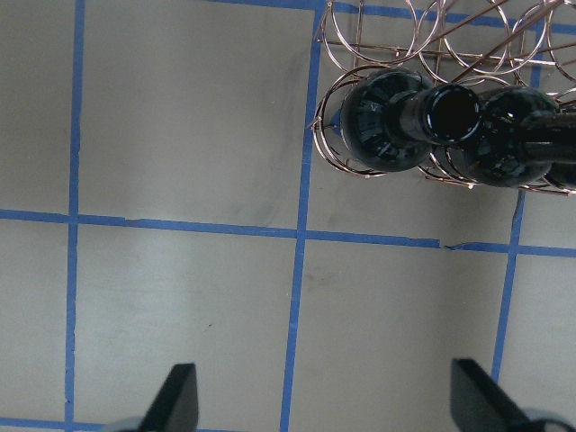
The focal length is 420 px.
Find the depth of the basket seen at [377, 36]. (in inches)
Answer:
Around 17.1 inches
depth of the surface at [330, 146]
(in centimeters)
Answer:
Around 44.1 centimeters
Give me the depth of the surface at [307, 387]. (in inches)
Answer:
Around 18.8 inches
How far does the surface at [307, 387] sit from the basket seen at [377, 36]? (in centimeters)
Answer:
Around 39.2 centimeters
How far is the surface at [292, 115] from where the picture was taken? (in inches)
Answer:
Around 17.4 inches
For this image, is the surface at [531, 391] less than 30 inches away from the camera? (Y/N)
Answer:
Y
